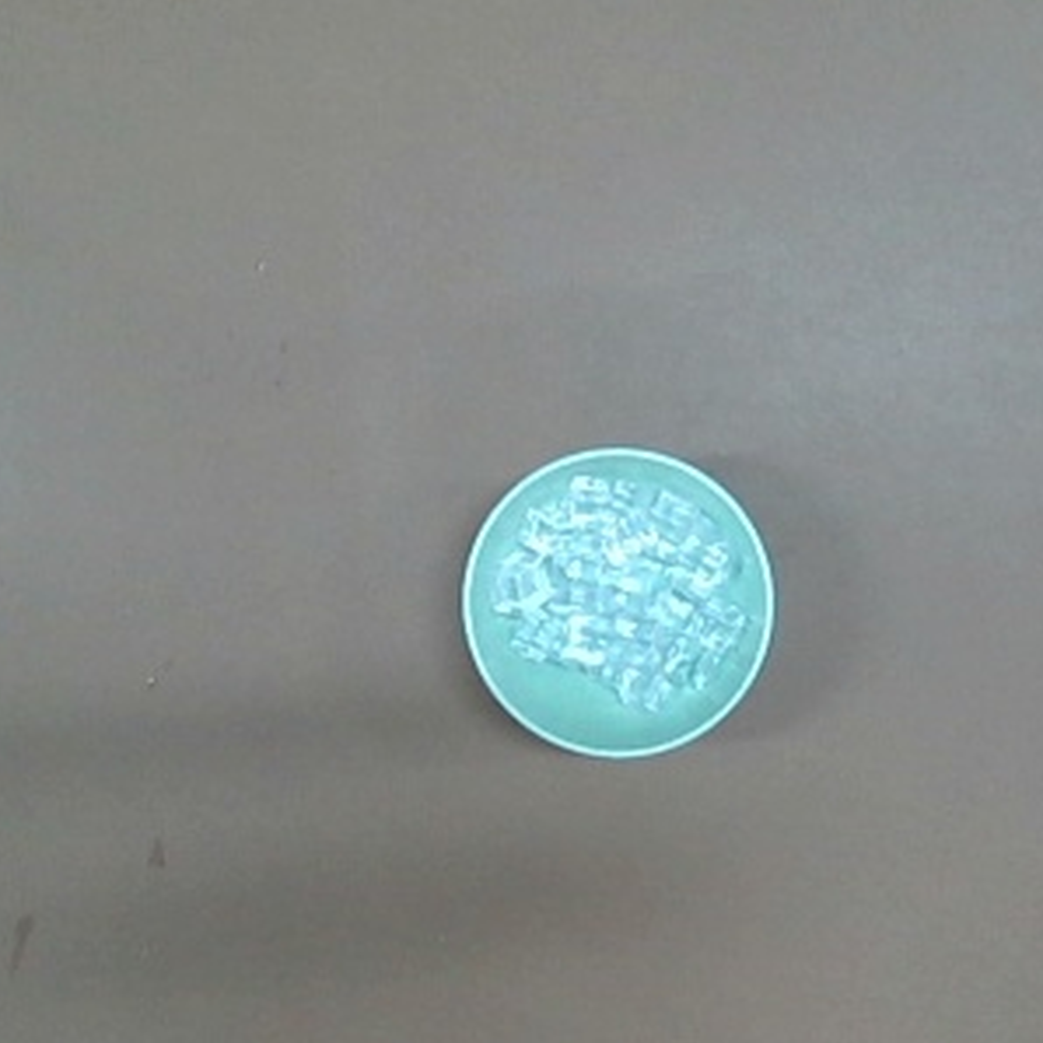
Q1. The bowl: how wide in centimetres? A rough figure will do.
A1. 14 cm

Q2. Please tell me the depth of the bowl as seen from the camera. Report lengths in centimetres. A rough figure will do.
A2. 60 cm

